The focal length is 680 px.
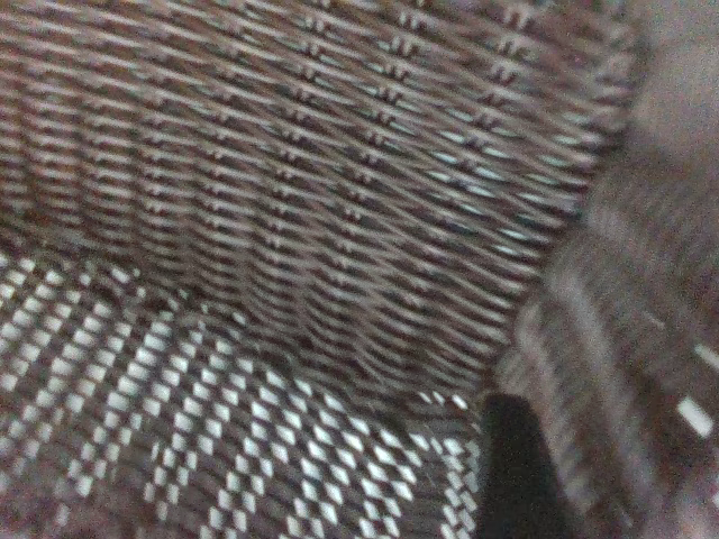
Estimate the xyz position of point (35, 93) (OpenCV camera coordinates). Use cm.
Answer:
(-11.2, -6.4, 24.3)

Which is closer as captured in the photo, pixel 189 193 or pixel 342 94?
pixel 342 94

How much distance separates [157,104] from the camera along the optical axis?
228mm

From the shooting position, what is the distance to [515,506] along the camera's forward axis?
0.089 meters

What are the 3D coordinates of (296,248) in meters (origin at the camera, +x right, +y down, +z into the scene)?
(-0.020, -0.009, 0.233)

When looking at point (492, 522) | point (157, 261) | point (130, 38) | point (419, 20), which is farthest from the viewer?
point (157, 261)

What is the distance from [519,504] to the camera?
9.0 cm

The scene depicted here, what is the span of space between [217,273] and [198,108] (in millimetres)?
61

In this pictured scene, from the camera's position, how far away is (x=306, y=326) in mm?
246

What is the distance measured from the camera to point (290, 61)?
0.670 feet

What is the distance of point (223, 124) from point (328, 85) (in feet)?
0.131

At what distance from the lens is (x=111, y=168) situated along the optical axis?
0.810 ft

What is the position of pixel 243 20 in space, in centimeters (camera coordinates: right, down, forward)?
(-3.2, -7.5, 20.2)

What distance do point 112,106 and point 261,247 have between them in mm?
69

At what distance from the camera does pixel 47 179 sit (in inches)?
10.23

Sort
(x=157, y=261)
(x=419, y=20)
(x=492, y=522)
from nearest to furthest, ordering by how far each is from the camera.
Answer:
(x=492, y=522)
(x=419, y=20)
(x=157, y=261)

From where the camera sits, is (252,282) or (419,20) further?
(252,282)

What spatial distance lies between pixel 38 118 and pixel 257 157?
8.8cm

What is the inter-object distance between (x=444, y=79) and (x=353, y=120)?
1.20 inches

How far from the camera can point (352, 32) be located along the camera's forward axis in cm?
19.5

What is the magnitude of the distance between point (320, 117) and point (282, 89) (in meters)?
0.014

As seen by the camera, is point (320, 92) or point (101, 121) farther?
point (101, 121)

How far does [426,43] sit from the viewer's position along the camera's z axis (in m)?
0.189
